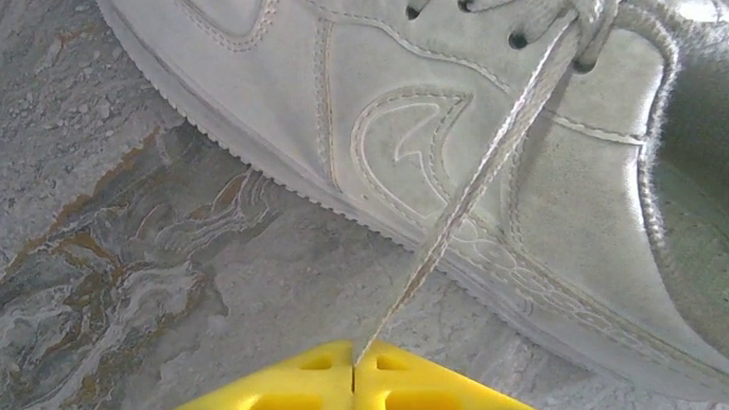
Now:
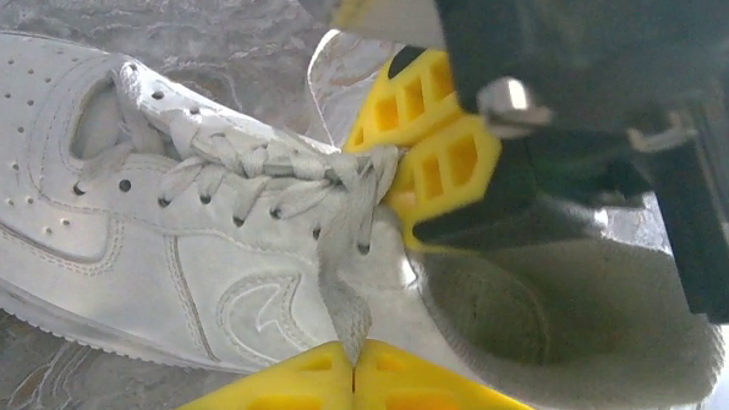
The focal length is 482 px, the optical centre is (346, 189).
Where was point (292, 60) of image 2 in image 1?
out of view
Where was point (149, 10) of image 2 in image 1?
out of view
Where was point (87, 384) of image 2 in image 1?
[283, 196]
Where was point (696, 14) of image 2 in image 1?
out of view
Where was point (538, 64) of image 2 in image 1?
out of view
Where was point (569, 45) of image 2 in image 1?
out of view
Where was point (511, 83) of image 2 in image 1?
out of view
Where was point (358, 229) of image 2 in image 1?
moved
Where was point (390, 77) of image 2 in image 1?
moved
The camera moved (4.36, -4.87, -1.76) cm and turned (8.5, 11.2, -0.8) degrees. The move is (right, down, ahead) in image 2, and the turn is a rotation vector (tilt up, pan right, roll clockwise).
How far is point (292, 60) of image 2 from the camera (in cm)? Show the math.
In image 1: out of view, so can't triangulate
Depth by eye ≈ 25.2 cm
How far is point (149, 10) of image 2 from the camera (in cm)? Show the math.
In image 1: out of view, so can't triangulate
Depth by eye ≈ 23.7 cm
